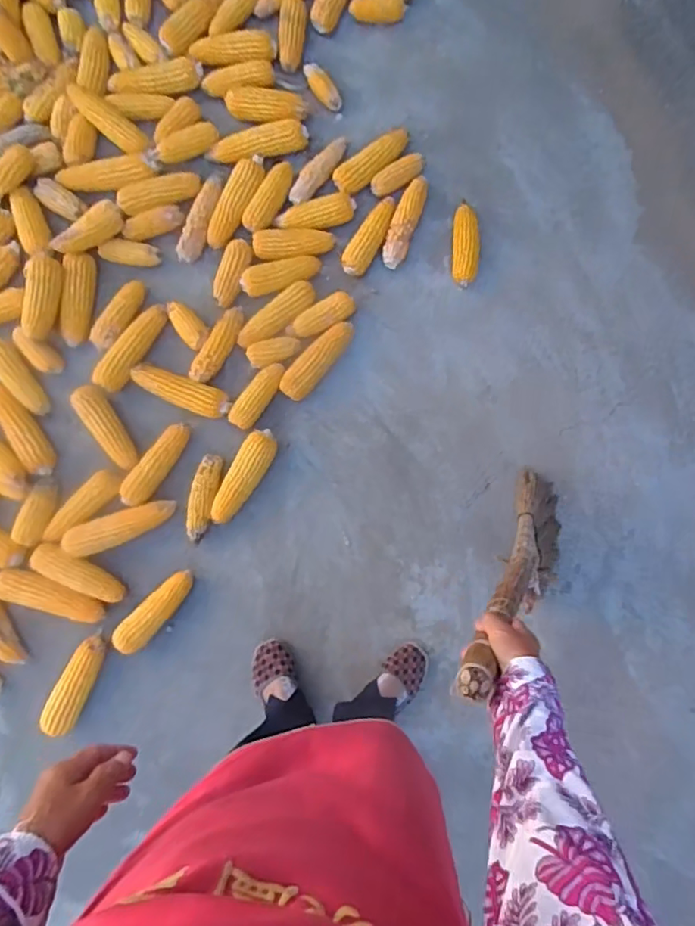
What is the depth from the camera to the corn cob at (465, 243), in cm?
119.0
